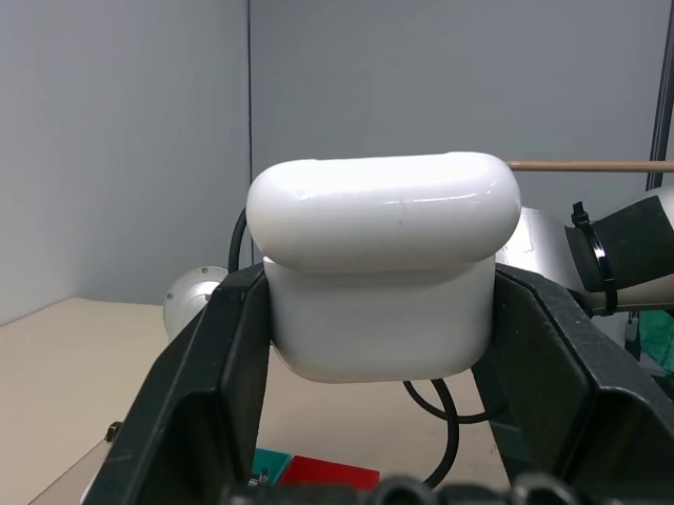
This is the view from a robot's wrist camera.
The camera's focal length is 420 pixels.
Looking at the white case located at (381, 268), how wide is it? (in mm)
46 mm

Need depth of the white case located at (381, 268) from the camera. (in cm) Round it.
8 cm

